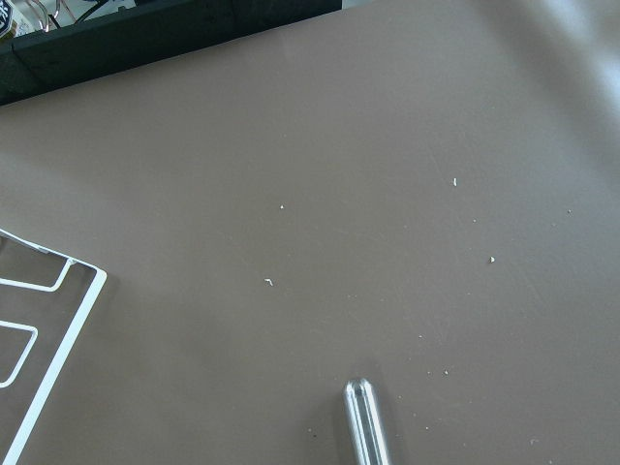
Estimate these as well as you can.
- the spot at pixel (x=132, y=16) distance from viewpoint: 14.8 in
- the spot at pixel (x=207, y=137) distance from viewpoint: 15.6 in
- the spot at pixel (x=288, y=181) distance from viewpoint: 15.0 in
